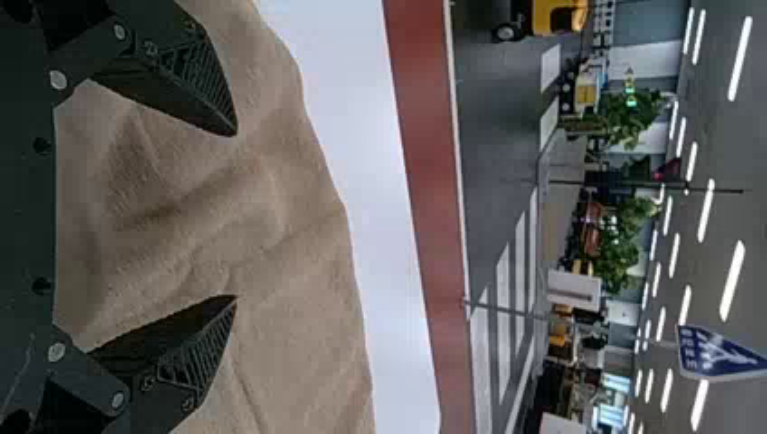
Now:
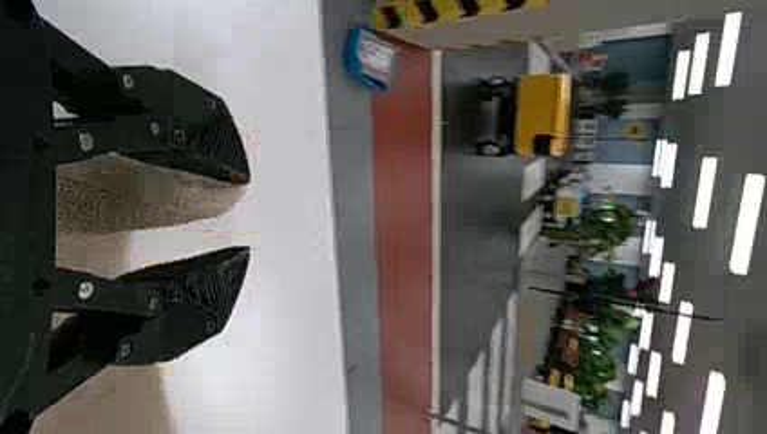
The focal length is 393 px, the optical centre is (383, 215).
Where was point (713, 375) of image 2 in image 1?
[738, 247]
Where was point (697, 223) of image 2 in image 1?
[729, 95]
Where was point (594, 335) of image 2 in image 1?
[614, 226]
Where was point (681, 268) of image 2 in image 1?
[707, 146]
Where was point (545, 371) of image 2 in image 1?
[567, 262]
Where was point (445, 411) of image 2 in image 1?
[477, 297]
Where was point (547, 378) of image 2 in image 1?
[569, 268]
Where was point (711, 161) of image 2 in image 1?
[748, 22]
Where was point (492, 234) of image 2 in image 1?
[513, 131]
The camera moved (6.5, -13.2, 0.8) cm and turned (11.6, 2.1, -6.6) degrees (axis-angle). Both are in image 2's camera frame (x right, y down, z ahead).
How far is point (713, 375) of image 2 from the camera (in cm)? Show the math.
Same point in image 1: (738, 247)
Lens distortion: small
With the camera's turn undone = (738, 247) rotated by (-11.6, -2.1, 6.6) degrees = (718, 368)
Parallax in y = 368 - 375 = -7 px, too small to triangulate
Depth by eye ≈ 528.5 cm
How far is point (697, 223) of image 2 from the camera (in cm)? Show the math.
Same point in image 1: (729, 95)
Lens distortion: small
With the camera's turn undone = (729, 95) rotated by (-11.6, -2.1, 6.6) degrees = (701, 217)
Parallax in y = 217 - 223 = -6 px, too small to triangulate
Depth by eye ≈ 694.7 cm
